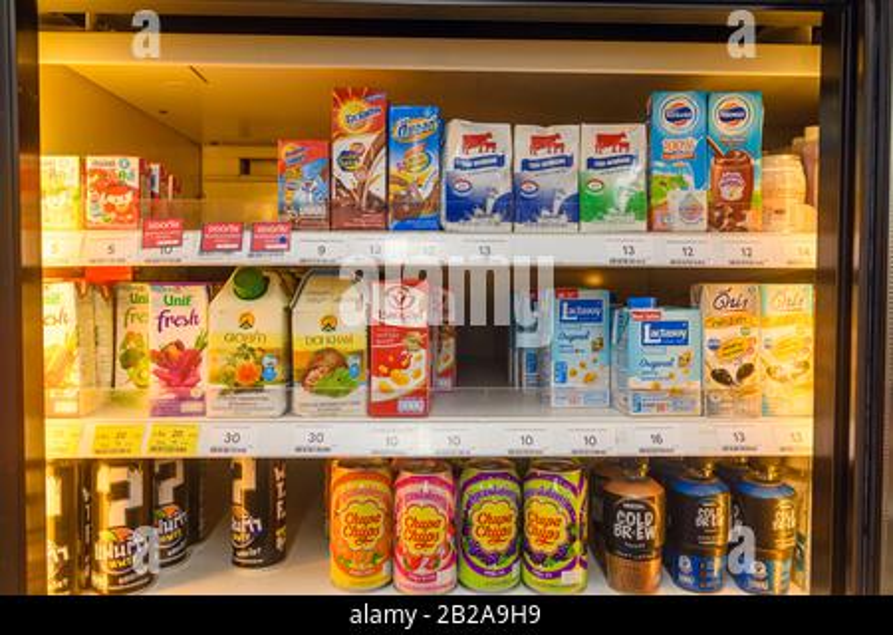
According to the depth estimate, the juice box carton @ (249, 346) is 74 centimetres from the camera.
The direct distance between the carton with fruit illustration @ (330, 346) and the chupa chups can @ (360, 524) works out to 17 centimetres.
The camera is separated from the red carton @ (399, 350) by 74 centimetres.
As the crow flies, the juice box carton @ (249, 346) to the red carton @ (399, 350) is 14 centimetres.
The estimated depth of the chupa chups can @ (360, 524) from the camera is 74 centimetres.
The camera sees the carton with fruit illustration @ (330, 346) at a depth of 74 centimetres.
